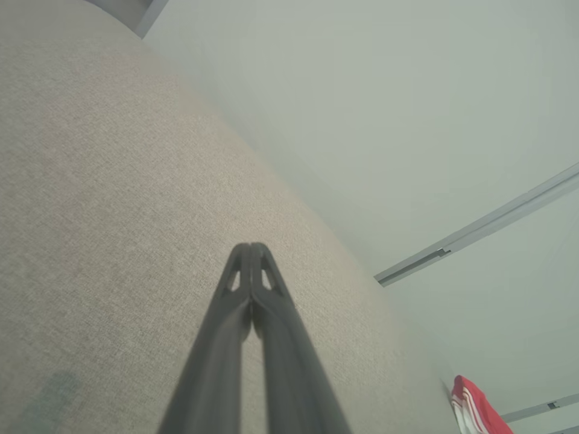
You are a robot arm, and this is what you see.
| the spot at pixel <360, 280> z-depth (cm) | 49.3 |
| more distant of the spot at pixel <410, 419> / the spot at pixel <546, 357> | spot at pixel <546, 357> |
| the spot at pixel <367, 326> distance from viewpoint (cm) | 39.7 |
| the spot at pixel <115, 187> range from camera (cm) | 20.2 |
| camera depth of the spot at pixel <209, 85> (cm) | 74.0 |
